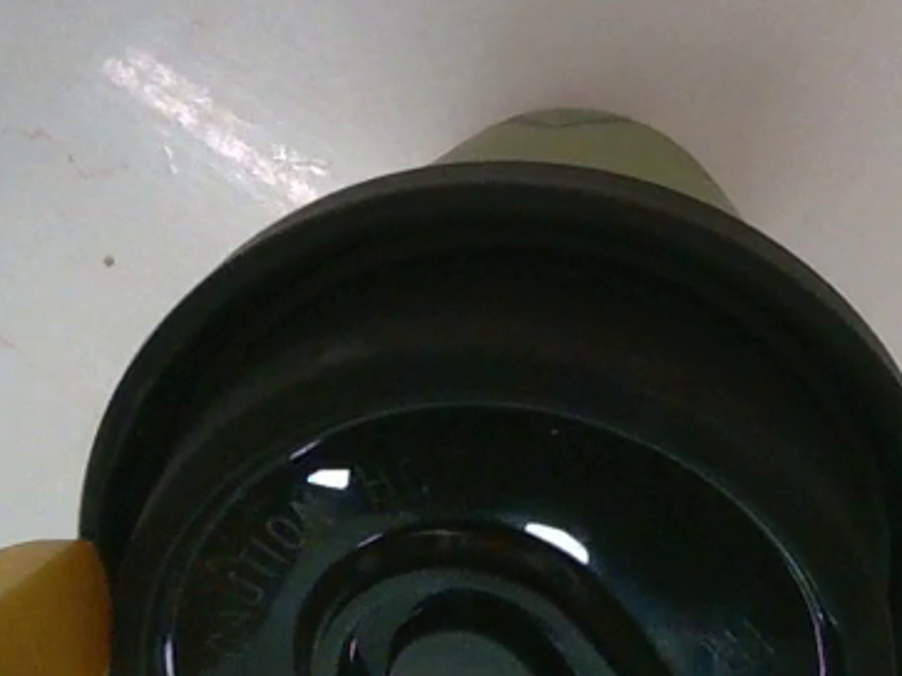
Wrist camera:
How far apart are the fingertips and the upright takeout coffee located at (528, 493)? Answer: about 0.020 m
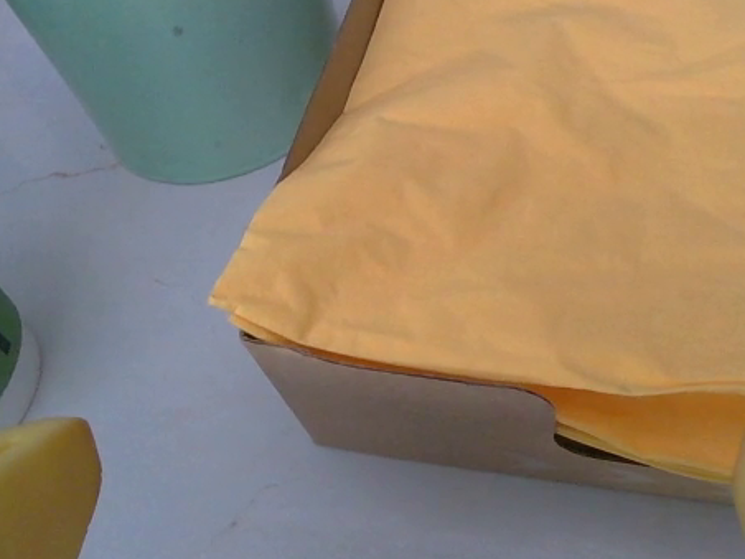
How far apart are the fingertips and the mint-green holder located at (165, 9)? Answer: about 0.153 m
